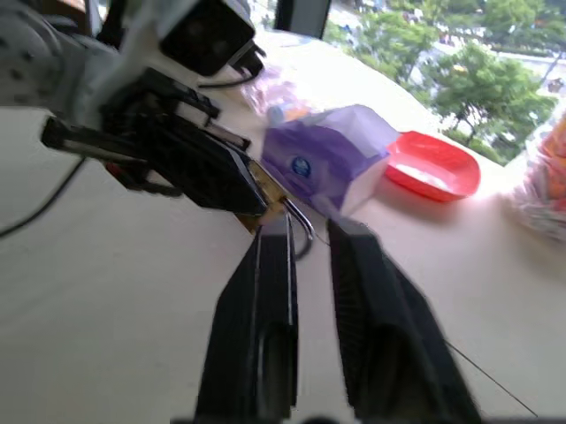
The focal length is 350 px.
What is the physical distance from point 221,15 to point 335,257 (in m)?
0.137

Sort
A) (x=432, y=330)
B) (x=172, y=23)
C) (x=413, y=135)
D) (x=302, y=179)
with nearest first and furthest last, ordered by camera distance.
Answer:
(x=432, y=330)
(x=172, y=23)
(x=302, y=179)
(x=413, y=135)

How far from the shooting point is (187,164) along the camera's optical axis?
0.553 feet

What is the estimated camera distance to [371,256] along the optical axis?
0.073 meters

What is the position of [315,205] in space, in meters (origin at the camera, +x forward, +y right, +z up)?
(0.404, 0.042, 0.008)

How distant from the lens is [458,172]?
1.745ft

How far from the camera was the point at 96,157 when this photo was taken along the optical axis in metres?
0.172

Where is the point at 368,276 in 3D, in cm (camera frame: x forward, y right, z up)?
(6.9, 1.8, -1.3)

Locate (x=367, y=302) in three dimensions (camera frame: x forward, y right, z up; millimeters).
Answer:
(64, 16, -17)

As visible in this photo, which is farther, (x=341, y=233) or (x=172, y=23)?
(x=172, y=23)

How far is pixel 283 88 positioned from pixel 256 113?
63 millimetres

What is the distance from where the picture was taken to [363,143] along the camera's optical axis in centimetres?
35.9

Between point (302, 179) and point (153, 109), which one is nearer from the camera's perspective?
point (153, 109)

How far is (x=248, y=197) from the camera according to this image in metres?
0.162

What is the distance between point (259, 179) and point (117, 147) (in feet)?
0.236

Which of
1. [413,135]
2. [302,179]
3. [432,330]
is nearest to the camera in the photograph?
[432,330]

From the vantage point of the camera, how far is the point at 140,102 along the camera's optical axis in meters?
0.178

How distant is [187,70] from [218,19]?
3.1 centimetres

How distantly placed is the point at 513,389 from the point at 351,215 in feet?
0.710

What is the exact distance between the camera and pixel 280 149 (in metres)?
0.406

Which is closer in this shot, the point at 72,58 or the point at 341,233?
the point at 341,233

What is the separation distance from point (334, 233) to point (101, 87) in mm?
150

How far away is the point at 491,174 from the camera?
1.801ft
